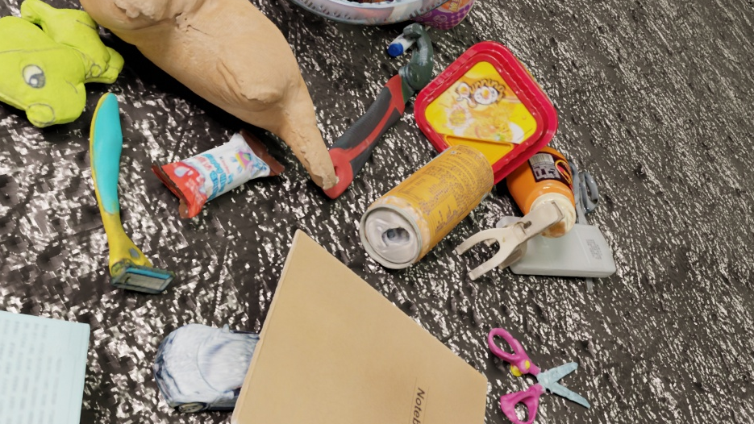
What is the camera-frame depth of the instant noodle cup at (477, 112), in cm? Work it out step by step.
Edge pixels: (448, 66), (526, 160)
Actual span parallel to the image plane: about 12.2 cm
Apparent span = sqrt((526 - 448)^2 + (160 - 66)^2) = 122 px
Focal length: about 740 px
Depth = focal length * actual span / apparent span = 740 * 12.2 / 122 = 74.0 cm
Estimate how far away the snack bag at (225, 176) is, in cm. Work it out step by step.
Edge pixels: (171, 192), (263, 145)
Actual span parallel to the image plane: about 7.1 cm
Apparent span = sqrt((263 - 171)^2 + (192 - 145)^2) = 103 px
Depth = focal length * actual span / apparent span = 740 * 7.1 / 103 = 51.0 cm
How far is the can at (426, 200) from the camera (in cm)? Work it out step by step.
Edge pixels: (368, 255), (485, 157)
Actual span parallel to the image plane: about 12.9 cm
Apparent span = sqrt((485 - 368)^2 + (255 - 157)^2) = 153 px
Depth = focal length * actual span / apparent span = 740 * 12.9 / 153 = 62.4 cm
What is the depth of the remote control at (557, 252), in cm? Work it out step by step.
Edge pixels: (509, 266), (615, 266)
Actual span parallel to the image plane: about 10.8 cm
Apparent span = 615 - 509 = 106 px
Depth = focal length * actual span / apparent span = 740 * 10.8 / 106 = 75.4 cm
